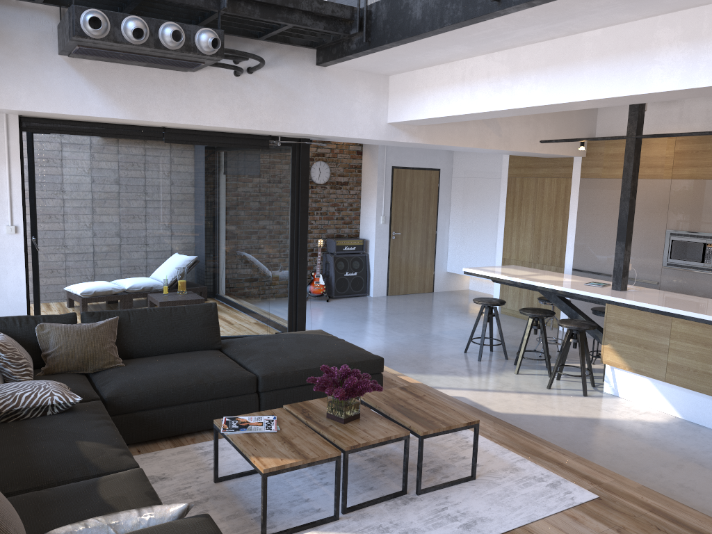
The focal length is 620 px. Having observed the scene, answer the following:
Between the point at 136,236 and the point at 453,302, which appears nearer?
the point at 136,236

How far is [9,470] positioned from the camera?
2.60 metres

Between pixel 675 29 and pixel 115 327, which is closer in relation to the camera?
pixel 675 29

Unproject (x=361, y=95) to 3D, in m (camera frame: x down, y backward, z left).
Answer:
(-1.72, -5.86, -0.06)

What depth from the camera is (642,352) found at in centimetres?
525

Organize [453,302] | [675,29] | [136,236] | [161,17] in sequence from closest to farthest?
[675,29], [161,17], [136,236], [453,302]

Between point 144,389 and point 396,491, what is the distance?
1617mm

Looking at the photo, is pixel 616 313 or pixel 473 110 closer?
pixel 473 110

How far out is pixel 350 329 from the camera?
25.6ft

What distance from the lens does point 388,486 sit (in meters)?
3.33

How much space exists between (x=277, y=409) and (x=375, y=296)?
675 cm

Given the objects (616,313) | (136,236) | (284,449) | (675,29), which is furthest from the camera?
(136,236)

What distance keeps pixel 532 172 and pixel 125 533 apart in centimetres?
762

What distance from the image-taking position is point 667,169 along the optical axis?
6.81m

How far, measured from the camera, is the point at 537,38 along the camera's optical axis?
432 centimetres

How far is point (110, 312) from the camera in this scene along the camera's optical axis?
14.0ft

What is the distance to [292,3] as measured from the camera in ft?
15.1

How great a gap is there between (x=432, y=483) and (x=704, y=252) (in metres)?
4.73

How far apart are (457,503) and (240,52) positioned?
3.55m

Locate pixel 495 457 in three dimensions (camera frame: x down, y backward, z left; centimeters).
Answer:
(110, -373, -84)

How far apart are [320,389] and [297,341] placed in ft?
5.36

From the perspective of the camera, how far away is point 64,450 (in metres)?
2.78

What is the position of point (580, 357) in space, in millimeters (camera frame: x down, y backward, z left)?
(730, -5583, -2037)
